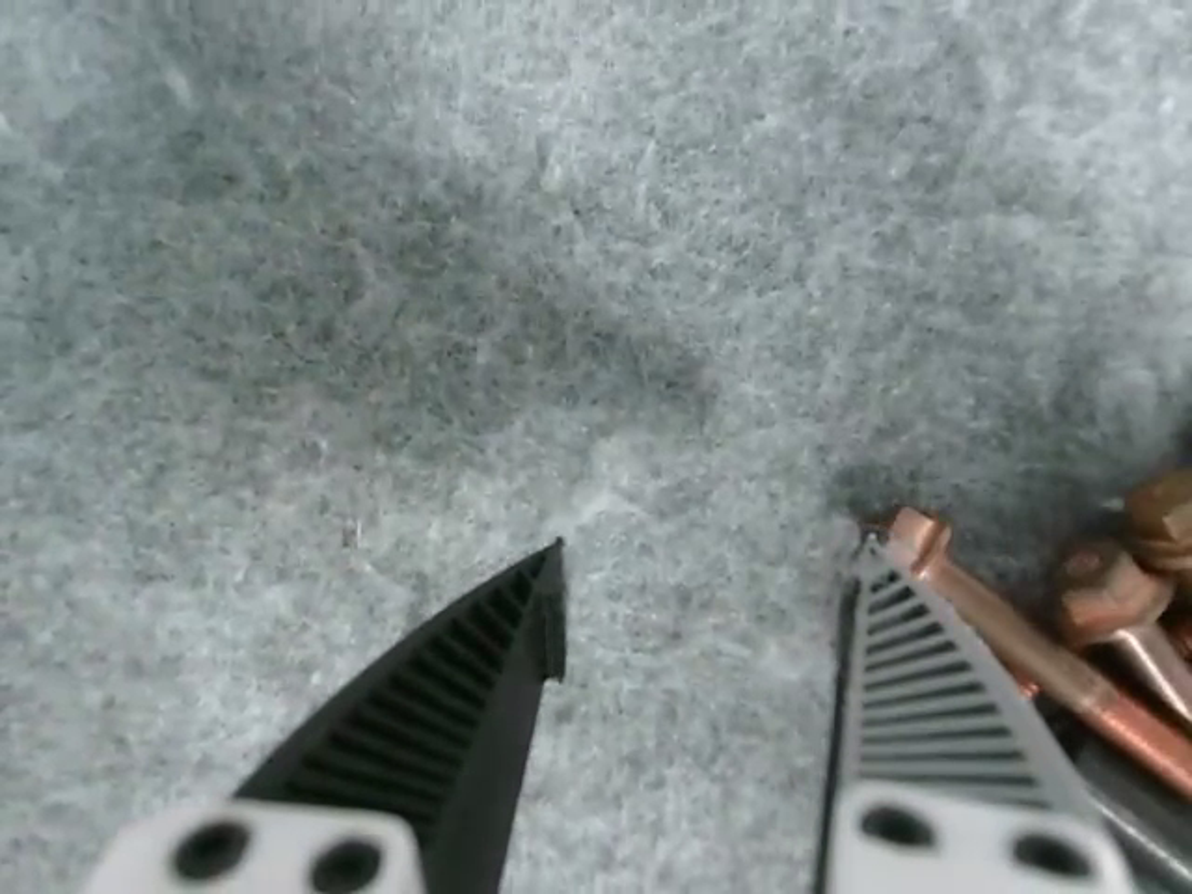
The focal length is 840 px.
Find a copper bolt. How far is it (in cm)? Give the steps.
Position in the image: (1110, 604)
Edges: (1119, 656), (1168, 579)
Span in the image = sqrt((1168 - 1119)^2 + (656 - 579)^2) = 91 px
Real span: about 1.6 cm
Distance = focal length * real span / span in the image = 840 * 1.6 / 91 = 14.8 cm
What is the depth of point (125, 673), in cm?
15.8
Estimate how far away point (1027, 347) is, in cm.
16.0
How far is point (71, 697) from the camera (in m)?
0.158
